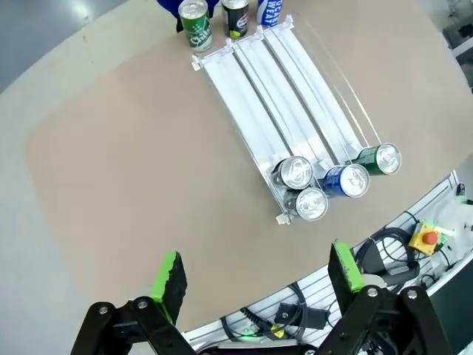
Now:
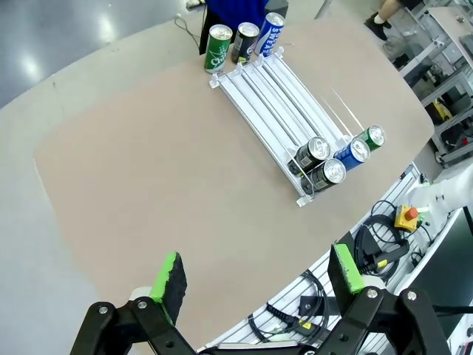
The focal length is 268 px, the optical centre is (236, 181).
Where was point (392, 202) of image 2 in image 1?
[414, 214]
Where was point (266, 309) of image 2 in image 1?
[239, 310]
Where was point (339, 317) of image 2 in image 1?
[318, 330]
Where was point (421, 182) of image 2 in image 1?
[457, 194]
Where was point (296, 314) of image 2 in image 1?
[271, 320]
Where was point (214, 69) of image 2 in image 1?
[198, 48]
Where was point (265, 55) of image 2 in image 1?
[270, 25]
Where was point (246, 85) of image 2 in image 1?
[236, 67]
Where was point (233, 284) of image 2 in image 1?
[192, 293]
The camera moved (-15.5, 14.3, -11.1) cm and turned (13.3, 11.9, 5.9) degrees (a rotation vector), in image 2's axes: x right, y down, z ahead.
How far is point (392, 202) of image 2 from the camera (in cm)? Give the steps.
In image 1: (414, 214)
Lens distortion: too large to triangulate
Estimated depth ≈ 85.5 cm
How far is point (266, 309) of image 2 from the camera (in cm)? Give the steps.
In image 1: (239, 310)
Lens distortion: too large to triangulate
Estimated depth ≈ 67.1 cm
